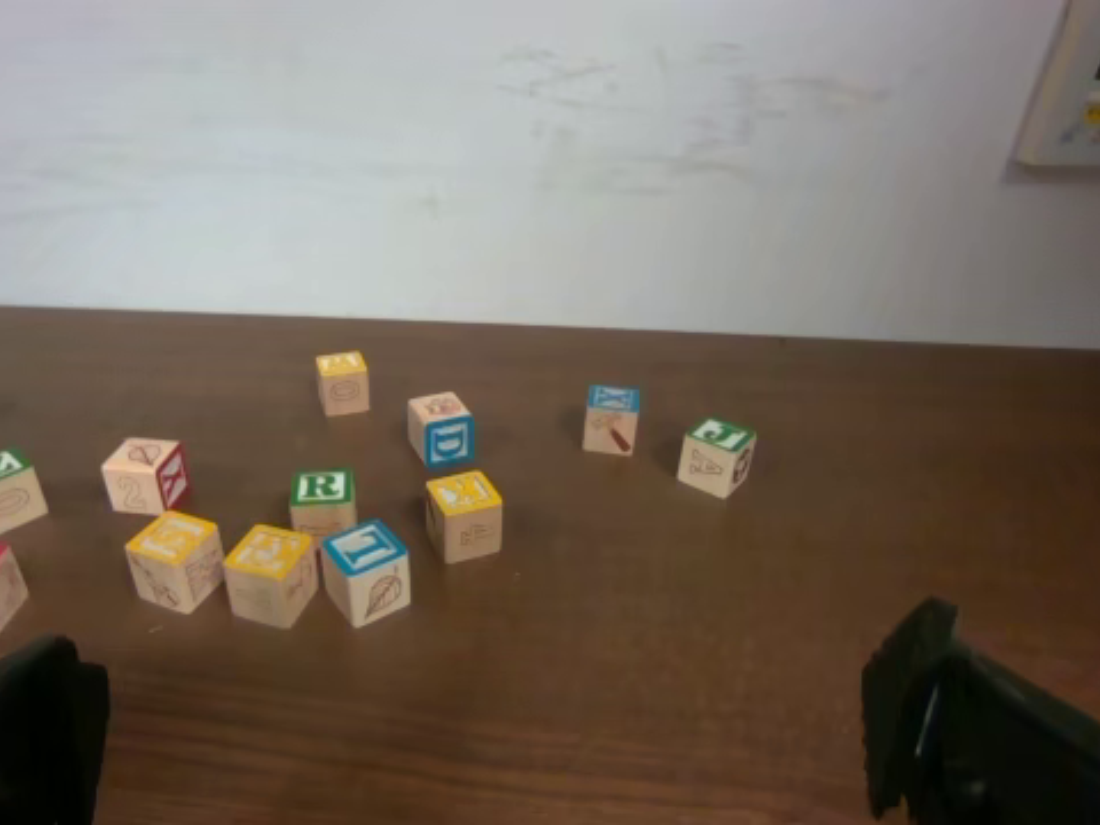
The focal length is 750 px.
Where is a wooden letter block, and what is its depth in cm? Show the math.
Pixel: (269, 560)
Opposite edges: (260, 622), (283, 529)
Span in the image = sqrt((283 - 260)^2 + (622 - 529)^2) = 96 px
Actual span: about 4.3 cm
Depth = focal length * actual span / span in the image = 750 * 4.3 / 96 = 33.6 cm
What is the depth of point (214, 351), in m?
0.59
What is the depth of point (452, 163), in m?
0.59
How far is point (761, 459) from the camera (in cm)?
46.3
